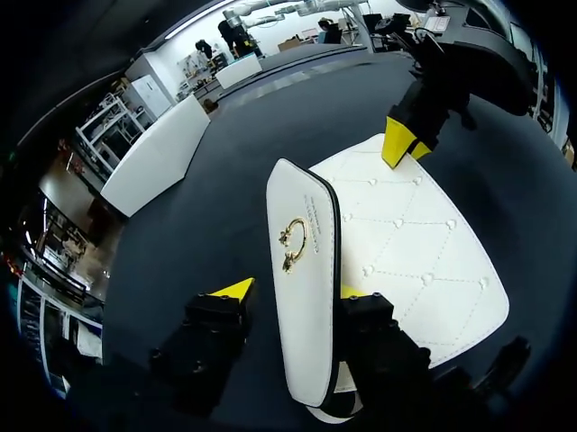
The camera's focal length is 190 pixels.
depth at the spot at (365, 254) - 12 cm
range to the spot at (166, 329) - 20 cm
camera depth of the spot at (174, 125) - 43 cm
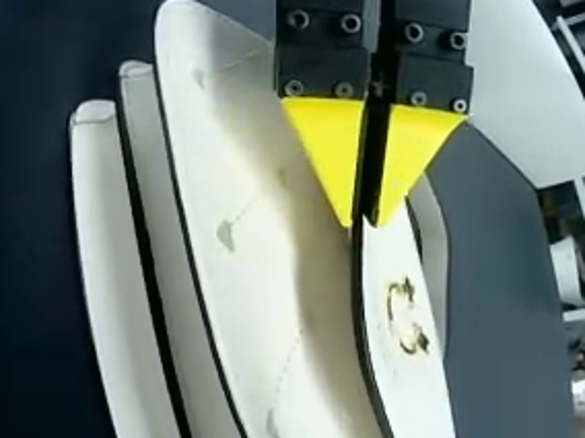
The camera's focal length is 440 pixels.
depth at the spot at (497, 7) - 44 cm
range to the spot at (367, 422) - 13 cm
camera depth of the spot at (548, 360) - 48 cm
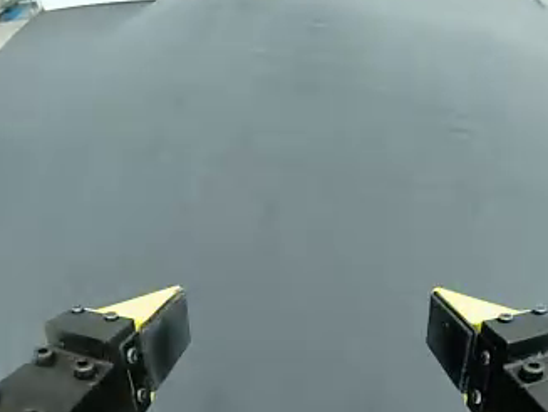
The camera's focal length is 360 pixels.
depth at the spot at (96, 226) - 31 cm
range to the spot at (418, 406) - 23 cm
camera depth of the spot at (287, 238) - 31 cm
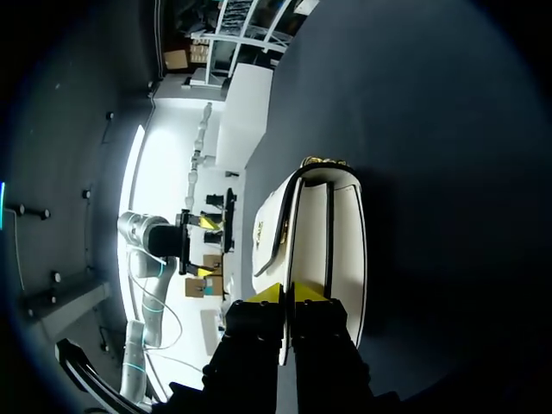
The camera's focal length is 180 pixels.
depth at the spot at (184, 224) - 34 cm
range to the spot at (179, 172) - 262 cm
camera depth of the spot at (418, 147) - 10 cm
